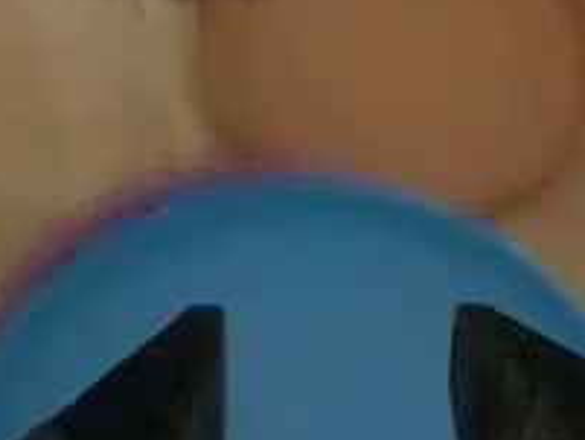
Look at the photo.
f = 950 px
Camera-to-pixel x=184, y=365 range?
In camera coordinates, pixel x=184, y=365 has a depth of 87 millimeters.
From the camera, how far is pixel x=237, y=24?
Pixel x=237, y=24 lies at roughly 426 millimeters from the camera.
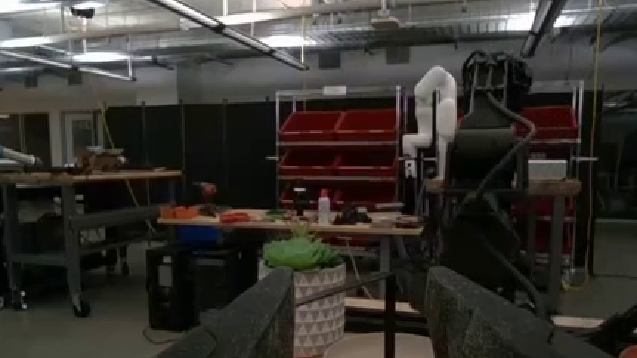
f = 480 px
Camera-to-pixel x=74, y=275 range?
In camera coordinates, pixel x=74, y=275 has a depth of 3715 millimeters.
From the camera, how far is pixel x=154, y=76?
Pixel x=154, y=76 lies at roughly 5455 millimeters from the camera.
